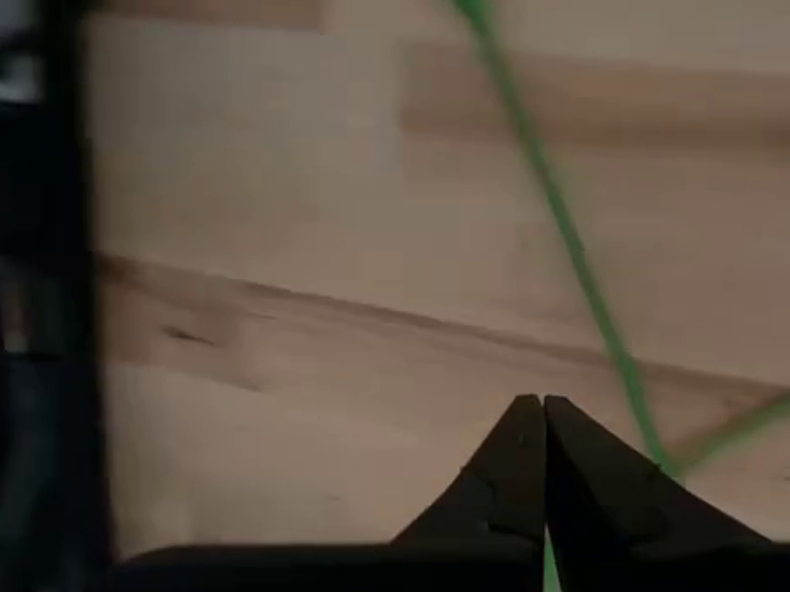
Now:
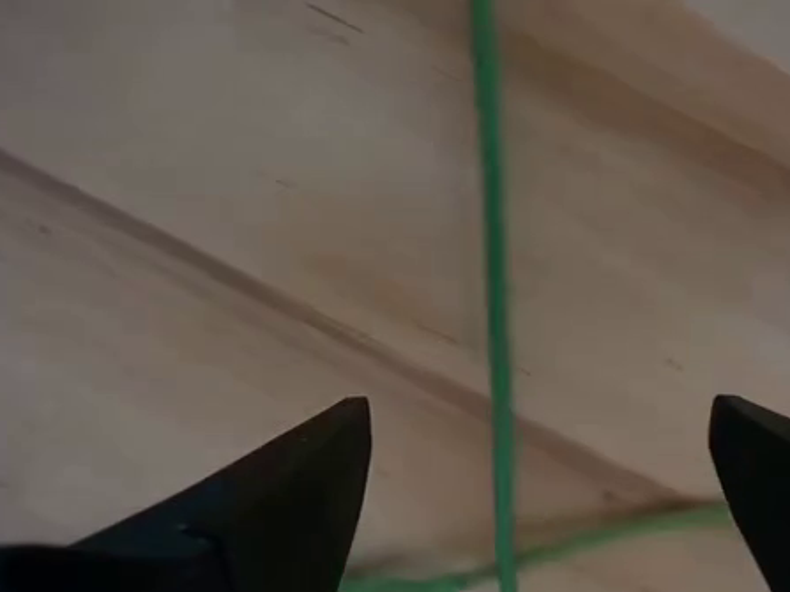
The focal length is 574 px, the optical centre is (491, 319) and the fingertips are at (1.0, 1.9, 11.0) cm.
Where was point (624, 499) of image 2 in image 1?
[741, 403]
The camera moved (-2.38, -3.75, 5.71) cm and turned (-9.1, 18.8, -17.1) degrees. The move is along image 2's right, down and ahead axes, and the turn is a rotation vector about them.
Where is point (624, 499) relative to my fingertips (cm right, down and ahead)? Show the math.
In image 1: (741, 403)
Lens distortion: small
Without the rotation = (741, 403) rotated by (9.1, -18.8, 17.1) degrees = (520, 346)
Shift in y = 346 − 499 = -153 px
Pixels from centre = 346 − 319 = 27 px
Depth = (focal length × move down − pixels from centre × move ahead) ÷ shift = (574 × (-3.75) − 27 × 5.71) ÷ (-153) = (-2152.5 − 154.17) ÷ (-153) = -2306.67 ÷ (-153) = 15.1 cm
Right of the camera = (x − centre x) × depth ÷ focal length = (624 − 491) × 15.1 ÷ 574 = 3.5 cm
Down from the camera = (y − centre y) × depth ÷ focal length = (499 − 319) × 15.1 ÷ 574 = 4.7 cm
Offset = (right, down, depth) − fingertips = (3.5, 4.7, 15.1) − (1.0, 1.9, 11.0) = (2.5, 2.8, 4.1) cm
Between the fingers? no
